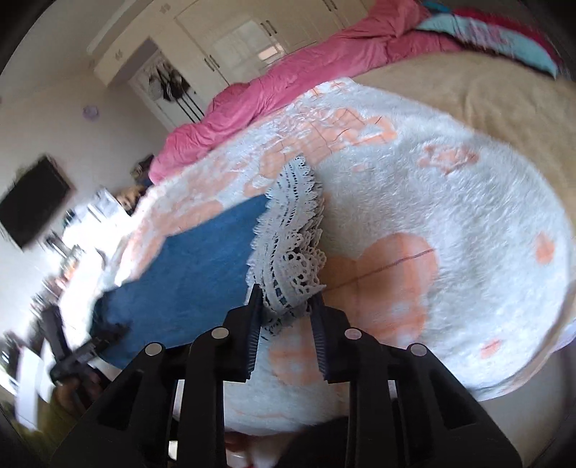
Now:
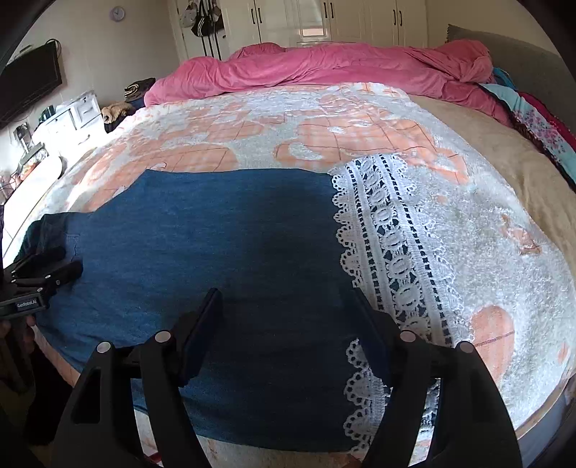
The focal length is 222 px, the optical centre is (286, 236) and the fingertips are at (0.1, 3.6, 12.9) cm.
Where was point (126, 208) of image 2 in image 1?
[161, 266]
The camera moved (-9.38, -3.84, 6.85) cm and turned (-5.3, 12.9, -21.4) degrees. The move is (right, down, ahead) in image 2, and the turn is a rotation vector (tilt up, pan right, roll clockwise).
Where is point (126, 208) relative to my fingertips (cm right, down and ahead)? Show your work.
Match in image 1: (161, 266)
Lens distortion: too large to triangulate
Estimated depth ≈ 19.9 cm
Right of the camera ≈ -17.9 cm
Down from the camera ≈ -3.2 cm
Offset = (right, down, depth) − fingertips = (-17.9, -3.2, 19.9) − (0.1, 3.6, 12.9) = (-18.0, -6.8, 7.0) cm
Between the fingers? no
